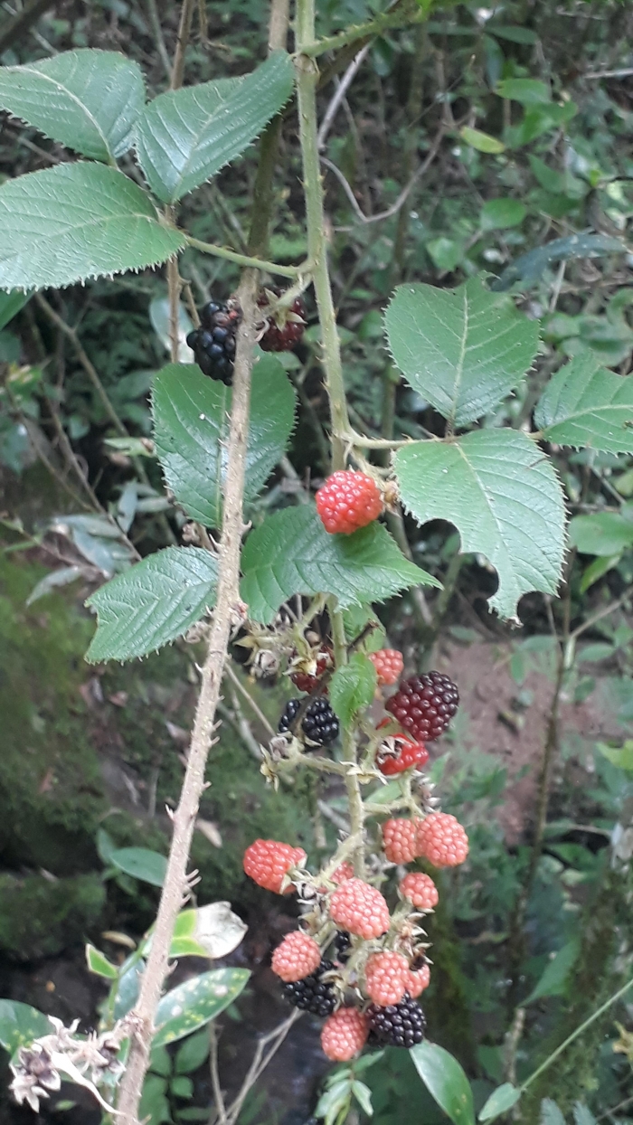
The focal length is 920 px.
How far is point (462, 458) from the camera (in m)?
0.234
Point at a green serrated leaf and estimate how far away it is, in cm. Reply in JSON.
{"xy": [320, 562], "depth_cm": 24.7}
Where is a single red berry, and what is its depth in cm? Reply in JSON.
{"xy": [425, 704], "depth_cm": 26.8}
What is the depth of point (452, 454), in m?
0.235
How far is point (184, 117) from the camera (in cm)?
26.2
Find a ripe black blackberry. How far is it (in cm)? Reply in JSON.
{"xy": [215, 341], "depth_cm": 26.2}
